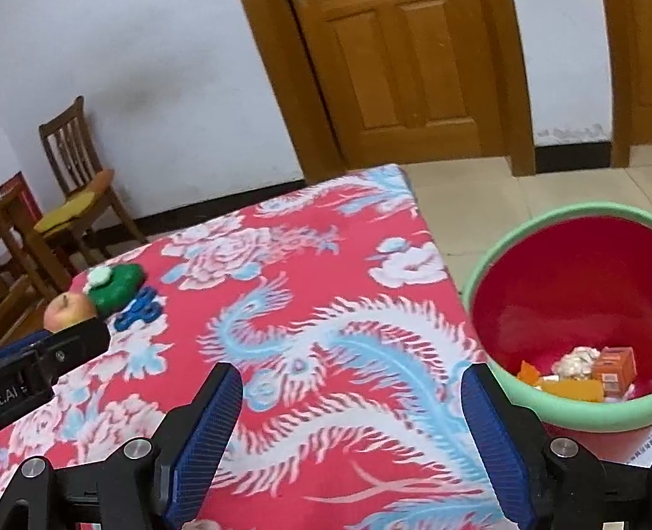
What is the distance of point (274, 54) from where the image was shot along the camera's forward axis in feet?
4.548

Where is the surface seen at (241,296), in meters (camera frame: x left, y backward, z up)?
(0.085, -0.388, -0.031)

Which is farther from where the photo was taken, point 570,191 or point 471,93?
point 471,93

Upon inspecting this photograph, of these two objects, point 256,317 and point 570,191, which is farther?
point 570,191

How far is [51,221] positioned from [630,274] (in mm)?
2108

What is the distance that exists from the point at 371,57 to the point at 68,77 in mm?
1567

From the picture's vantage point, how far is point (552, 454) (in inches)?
2.64

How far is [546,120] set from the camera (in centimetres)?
126.5

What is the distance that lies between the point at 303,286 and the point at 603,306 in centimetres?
35.5

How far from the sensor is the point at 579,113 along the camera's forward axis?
1.201 meters

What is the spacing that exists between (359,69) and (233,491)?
1.716 metres

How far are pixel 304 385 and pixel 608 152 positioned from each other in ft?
5.270

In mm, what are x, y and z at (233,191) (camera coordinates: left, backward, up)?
(448, -1847, 354)

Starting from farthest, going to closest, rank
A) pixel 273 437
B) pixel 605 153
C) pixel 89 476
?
pixel 605 153 → pixel 273 437 → pixel 89 476

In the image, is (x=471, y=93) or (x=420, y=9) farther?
(x=471, y=93)

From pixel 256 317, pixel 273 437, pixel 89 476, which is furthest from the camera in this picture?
pixel 256 317

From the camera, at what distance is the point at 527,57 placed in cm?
113.5

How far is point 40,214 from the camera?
1.910 metres

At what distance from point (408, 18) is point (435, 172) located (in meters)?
0.699

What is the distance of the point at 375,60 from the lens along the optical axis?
153.9 cm

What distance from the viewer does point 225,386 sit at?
0.104m

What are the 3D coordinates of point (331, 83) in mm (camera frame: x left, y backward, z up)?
(-16, -1669, 832)

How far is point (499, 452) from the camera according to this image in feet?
0.258
